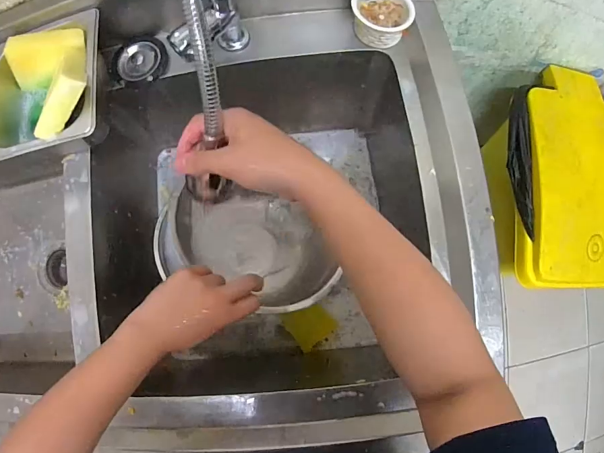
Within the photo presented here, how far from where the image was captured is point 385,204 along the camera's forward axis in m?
0.74

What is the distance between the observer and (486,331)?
0.43 metres

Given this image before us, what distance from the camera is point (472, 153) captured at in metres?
0.46

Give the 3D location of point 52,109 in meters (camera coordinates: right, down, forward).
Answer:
(-0.253, -0.128, 0.365)

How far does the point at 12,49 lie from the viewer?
388 mm

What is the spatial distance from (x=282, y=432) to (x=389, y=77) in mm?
478

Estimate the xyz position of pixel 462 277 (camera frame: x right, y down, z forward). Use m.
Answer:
(0.184, 0.055, 0.449)

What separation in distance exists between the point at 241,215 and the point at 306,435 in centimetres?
29.1

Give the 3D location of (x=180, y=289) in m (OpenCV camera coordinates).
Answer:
(-0.114, 0.059, 0.377)

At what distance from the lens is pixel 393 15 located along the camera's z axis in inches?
19.18

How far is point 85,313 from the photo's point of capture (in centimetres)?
45.7

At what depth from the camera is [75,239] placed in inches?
18.36

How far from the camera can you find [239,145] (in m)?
0.32

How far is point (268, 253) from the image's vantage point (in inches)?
21.11

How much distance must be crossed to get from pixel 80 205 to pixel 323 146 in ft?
1.52
